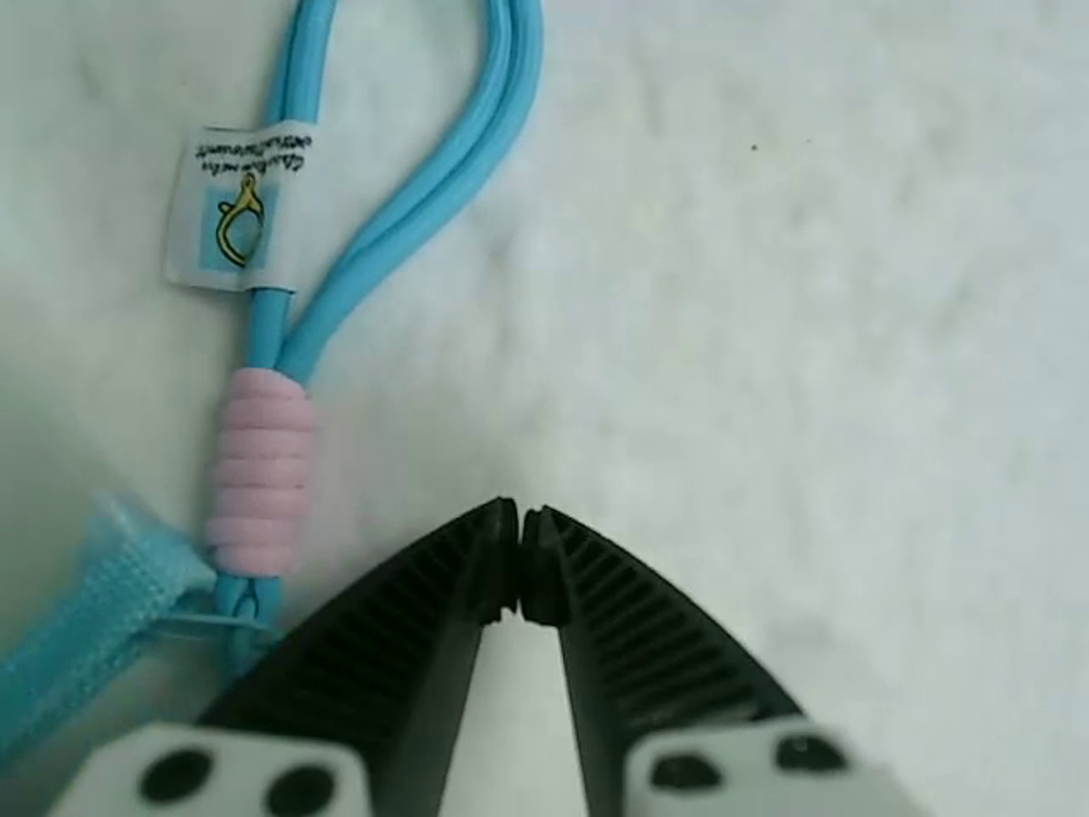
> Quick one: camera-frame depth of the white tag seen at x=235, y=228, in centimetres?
16.2 centimetres.
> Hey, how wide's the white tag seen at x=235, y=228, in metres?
0.027 metres.
